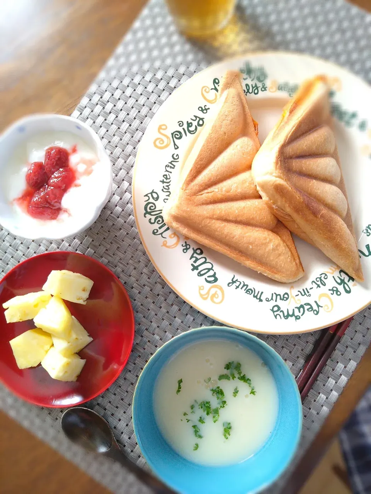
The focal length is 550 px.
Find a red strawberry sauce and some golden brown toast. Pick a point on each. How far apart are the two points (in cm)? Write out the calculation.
Red strawberry sauce: at (47, 184), depth ~ 37.9 cm
Golden brown toast: at (231, 192), depth ~ 40.1 cm
Gap across the image ~ 12.9 cm
Depth gap = 40.1 - 37.9 = 2.2 cm
Distance = sqrt(gap across the image**2 + depth gap**2) = sqrt(12.9**2 + 2.2**2) = 13.1 cm
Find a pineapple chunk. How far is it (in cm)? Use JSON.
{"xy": [68, 286], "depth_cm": 39.4}
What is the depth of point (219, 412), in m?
0.403
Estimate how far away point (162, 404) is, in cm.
40.5
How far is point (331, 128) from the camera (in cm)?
40.5
